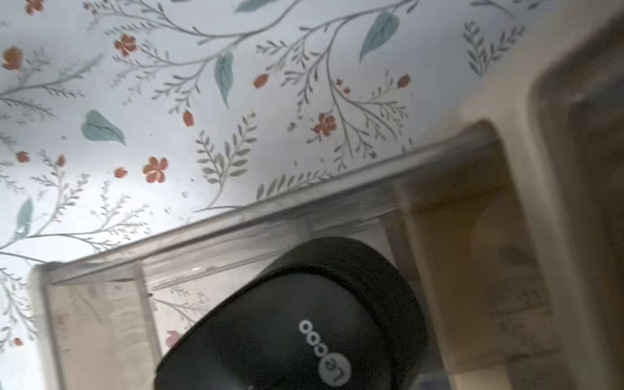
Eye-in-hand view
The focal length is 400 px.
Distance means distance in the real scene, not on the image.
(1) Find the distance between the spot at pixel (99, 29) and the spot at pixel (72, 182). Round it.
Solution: Roughly 10 centimetres.
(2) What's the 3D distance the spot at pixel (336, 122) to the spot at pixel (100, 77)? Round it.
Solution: Roughly 15 centimetres.
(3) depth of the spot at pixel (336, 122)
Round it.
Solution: Roughly 26 centimetres.
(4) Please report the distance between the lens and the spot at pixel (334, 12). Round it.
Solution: Roughly 27 centimetres.
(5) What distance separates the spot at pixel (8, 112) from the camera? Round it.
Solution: Roughly 24 centimetres.
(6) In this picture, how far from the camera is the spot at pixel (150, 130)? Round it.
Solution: Roughly 25 centimetres.
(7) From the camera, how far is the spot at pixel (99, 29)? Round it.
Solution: Roughly 26 centimetres.
